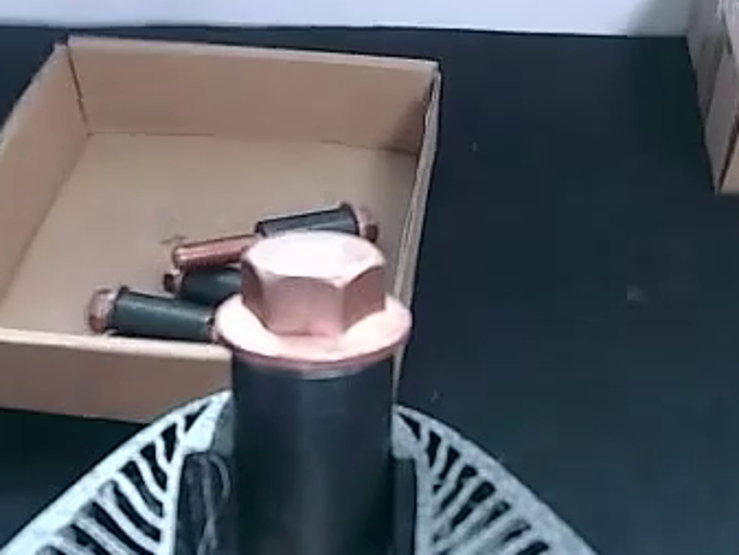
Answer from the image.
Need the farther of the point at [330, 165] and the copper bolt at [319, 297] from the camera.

the point at [330, 165]

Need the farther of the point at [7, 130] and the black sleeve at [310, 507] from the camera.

the point at [7, 130]

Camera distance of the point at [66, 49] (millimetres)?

405 millimetres

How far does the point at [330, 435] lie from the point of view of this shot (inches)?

4.4 inches

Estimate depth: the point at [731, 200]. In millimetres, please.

378 millimetres

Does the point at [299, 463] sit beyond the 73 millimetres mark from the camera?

yes

